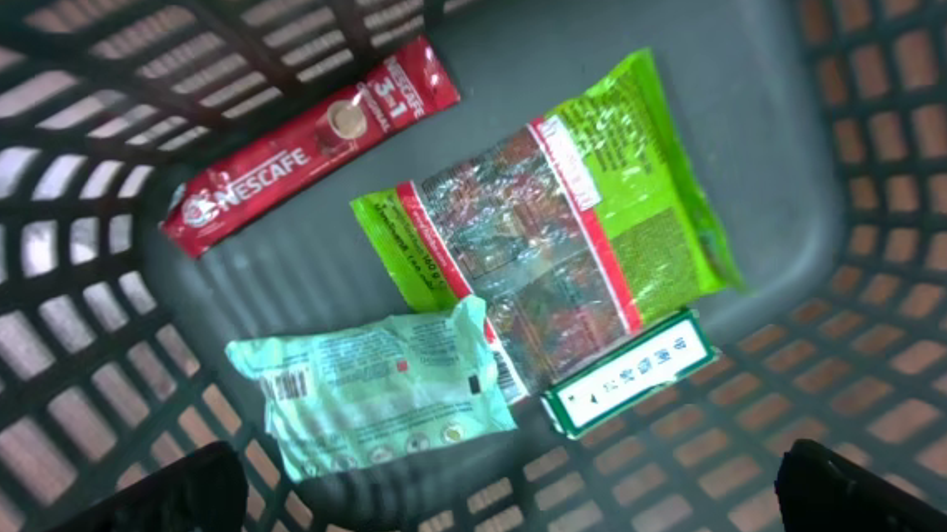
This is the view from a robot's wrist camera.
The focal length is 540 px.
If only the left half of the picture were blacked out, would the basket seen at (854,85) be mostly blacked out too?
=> no
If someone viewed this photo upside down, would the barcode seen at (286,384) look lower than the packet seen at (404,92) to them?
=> no
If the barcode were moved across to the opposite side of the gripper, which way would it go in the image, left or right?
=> right
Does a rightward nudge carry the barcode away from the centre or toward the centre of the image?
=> toward the centre
